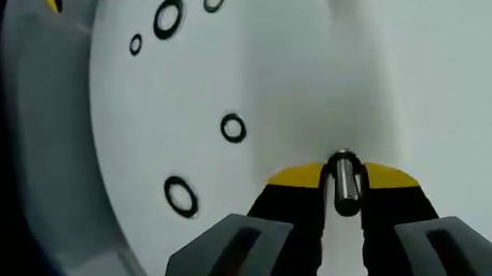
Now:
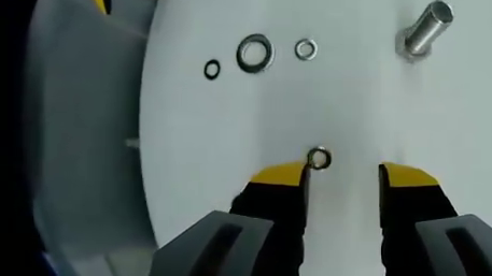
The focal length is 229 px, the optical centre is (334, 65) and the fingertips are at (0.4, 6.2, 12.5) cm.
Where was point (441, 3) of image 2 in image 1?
out of view
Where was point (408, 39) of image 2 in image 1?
out of view
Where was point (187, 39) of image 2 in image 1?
[120, 20]
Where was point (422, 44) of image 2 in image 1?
out of view
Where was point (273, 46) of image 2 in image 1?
[186, 4]
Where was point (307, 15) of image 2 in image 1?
out of view
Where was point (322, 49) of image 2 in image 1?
out of view
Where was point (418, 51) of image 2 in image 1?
out of view
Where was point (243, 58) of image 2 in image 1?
[160, 24]
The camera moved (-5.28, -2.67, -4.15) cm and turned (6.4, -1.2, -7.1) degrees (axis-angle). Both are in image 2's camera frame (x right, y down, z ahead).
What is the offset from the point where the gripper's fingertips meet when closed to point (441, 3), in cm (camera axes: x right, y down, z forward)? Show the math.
In image 1: out of view, so can't triangulate
Depth ≈ 13.2 cm
Right of the camera ≈ 6.9 cm
Down from the camera ≈ -4.0 cm
Offset = (right, down, depth) − fingertips = (6.9, -4.0, 13.2) − (0.4, 6.2, 12.5) = (6.5, -10.2, 0.7) cm
Between the fingers? no
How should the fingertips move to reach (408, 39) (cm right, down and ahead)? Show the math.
In image 1: out of view, so can't triangulate
Depth ≈ 17.4 cm
Right of the camera ≈ 5.9 cm
Down from the camera ≈ -2.1 cm
Offset = (right, down, depth) − fingertips = (5.9, -2.1, 17.4) − (0.4, 6.2, 12.5) = (5.5, -8.3, 4.9) cm
Between the fingers? no
